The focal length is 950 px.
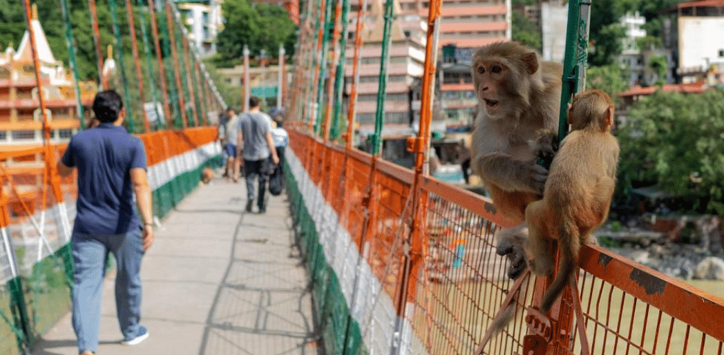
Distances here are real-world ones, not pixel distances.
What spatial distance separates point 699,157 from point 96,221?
202 feet

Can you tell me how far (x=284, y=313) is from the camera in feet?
26.2

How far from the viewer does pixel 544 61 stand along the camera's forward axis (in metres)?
3.78

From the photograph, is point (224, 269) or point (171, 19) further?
point (171, 19)

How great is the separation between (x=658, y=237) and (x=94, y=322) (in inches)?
2624

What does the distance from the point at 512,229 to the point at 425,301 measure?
1058mm

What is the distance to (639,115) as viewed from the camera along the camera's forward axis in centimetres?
6786

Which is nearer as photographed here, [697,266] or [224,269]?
[224,269]

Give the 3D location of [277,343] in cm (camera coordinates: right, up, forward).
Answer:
(-61, -121, 694)

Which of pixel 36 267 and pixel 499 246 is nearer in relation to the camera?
pixel 499 246

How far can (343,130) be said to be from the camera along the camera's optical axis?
72.3 metres

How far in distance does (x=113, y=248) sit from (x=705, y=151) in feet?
197

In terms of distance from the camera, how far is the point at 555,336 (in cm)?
248

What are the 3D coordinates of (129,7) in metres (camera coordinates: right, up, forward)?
(-5.63, 4.11, 23.10)

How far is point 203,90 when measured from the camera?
170 ft

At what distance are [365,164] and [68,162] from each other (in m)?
1.99

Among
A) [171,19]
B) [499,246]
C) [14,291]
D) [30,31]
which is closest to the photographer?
[499,246]

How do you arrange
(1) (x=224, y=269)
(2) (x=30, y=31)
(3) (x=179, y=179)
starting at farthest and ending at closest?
(3) (x=179, y=179), (1) (x=224, y=269), (2) (x=30, y=31)

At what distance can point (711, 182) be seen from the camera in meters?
63.3

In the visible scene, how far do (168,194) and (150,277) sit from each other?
599 centimetres

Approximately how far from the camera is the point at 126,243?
640 centimetres

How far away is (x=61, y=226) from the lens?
7.83 m

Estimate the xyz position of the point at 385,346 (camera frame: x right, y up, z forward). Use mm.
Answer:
(116, -845, 4763)
